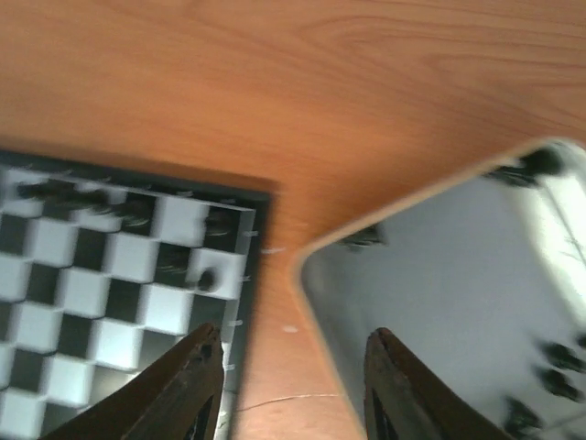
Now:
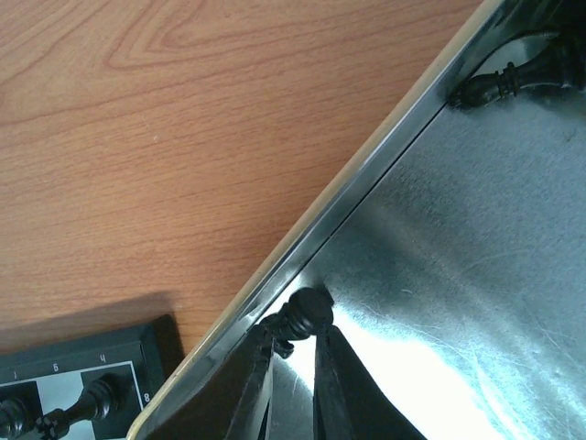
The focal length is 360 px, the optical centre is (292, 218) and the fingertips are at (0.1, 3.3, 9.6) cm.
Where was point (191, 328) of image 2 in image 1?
[286, 209]
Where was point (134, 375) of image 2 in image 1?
[250, 218]
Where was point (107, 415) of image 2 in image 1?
[224, 235]
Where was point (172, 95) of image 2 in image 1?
[336, 76]
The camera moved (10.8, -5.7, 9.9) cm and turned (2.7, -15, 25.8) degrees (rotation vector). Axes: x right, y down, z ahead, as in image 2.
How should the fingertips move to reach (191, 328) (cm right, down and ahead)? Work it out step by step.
In image 1: (286, 209)
Lens distortion: small
Without the rotation = (286, 209) rotated by (-2.7, 15, -25.8) degrees = (379, 208)
Shift in x = 379 − 191 = 188 px
Pixels from centre = 379 − 292 = 87 px
Depth = (focal length × move right − pixels from centre × move ahead) / shift = (360 × 10.8 − 87 × 9.9) / 188 = (3888 − 861.3) / 188 = 3026.7 / 188 = 16.1 cm
Right of the camera = (x − centre x) × depth / focal length = (191 − 292) × 16.1 / 360 = -4.5 cm
Down from the camera = (y − centre y) × depth / focal length = (328 − 218) × 16.1 / 360 = 4.9 cm
Offset = (right, down, depth) − fingertips = (-4.5, 4.9, 16.1) − (0.1, 3.3, 9.6) = (-4.6, 1.6, 6.5) cm
Between the fingers? no
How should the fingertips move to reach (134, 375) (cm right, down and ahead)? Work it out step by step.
In image 1: (250, 218)
Lens distortion: small
Without the rotation = (250, 218) rotated by (-2.7, 15, -25.8) degrees = (350, 232)
Shift in x = 350 − 134 = 216 px
Pixels from centre = 350 − 292 = 58 px
Depth = (focal length × move right − pixels from centre × move ahead) / shift = (360 × 10.8 − 58 × 9.9) / 216 = (3888 − 574.2) / 216 = 3313.8 / 216 = 15.3 cm
Right of the camera ≈ -6.9 cm
Down from the camera ≈ 6.8 cm
Offset = (right, down, depth) − fingertips = (-6.9, 6.8, 15.3) − (0.1, 3.3, 9.6) = (-7.0, 3.5, 5.7) cm
Between the fingers? no
